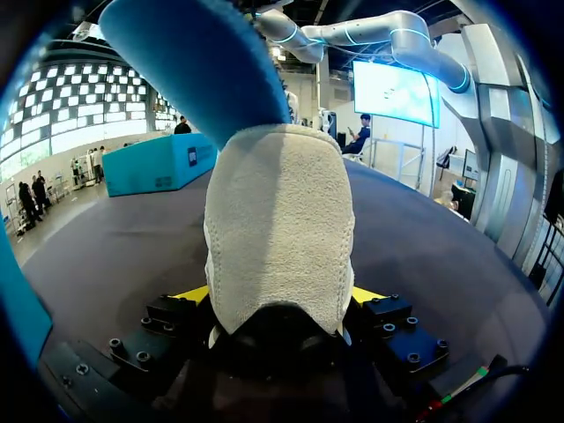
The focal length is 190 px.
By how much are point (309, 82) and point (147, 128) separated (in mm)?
5542

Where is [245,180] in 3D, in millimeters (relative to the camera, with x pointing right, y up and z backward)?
(-12, 12, -61)

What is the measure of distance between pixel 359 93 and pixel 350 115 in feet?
10.143

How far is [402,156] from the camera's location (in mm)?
2727

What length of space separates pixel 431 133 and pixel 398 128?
699 millimetres

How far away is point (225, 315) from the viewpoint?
0.061 m

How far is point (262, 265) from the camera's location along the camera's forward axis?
6.0 cm

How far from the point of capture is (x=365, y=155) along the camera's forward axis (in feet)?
11.662

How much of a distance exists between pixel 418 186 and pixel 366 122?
4.861 feet

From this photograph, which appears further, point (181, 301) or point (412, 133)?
point (412, 133)

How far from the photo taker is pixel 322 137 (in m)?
0.065

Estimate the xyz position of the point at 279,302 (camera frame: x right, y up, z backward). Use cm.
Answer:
(0.0, -2.9, -5.8)

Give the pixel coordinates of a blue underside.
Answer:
[193,62]

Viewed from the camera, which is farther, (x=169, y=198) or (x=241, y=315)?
(x=169, y=198)

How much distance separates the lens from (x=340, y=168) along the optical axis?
0.065 meters

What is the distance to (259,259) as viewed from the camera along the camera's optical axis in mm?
60

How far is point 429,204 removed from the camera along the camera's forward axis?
1.084ft

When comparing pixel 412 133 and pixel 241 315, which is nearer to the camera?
pixel 241 315
